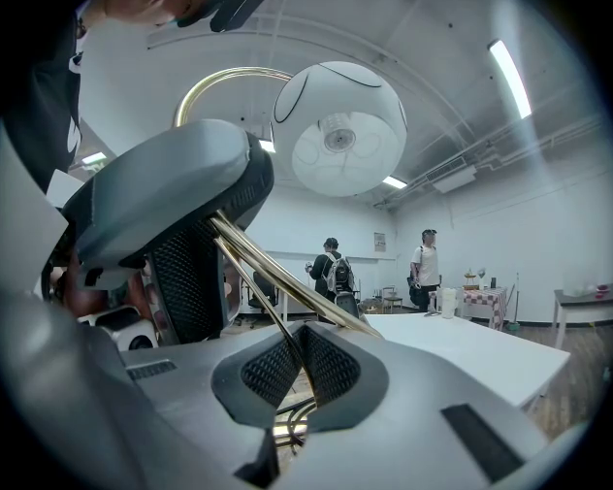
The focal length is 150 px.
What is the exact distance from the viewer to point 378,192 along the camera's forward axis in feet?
11.673

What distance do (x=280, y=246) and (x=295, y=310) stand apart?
4.608 ft

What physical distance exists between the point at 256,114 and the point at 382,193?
339.9 centimetres

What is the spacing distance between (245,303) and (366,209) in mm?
3809

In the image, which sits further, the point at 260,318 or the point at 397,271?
the point at 397,271

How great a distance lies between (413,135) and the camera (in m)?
1.914

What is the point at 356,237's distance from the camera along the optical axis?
3720 mm

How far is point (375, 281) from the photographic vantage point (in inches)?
147.79

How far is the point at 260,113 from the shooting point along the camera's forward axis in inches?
69.46

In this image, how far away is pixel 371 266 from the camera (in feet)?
12.407

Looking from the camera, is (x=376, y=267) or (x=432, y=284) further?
(x=376, y=267)

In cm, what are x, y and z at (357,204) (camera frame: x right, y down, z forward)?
(140.2, -112.4, 386.2)

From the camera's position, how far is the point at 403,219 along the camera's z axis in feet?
12.414

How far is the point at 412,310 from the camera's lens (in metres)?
3.002

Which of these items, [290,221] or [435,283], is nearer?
[435,283]

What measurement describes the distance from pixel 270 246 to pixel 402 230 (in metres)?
3.641

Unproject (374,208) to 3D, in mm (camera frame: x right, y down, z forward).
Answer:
(2002, -1082, 4025)
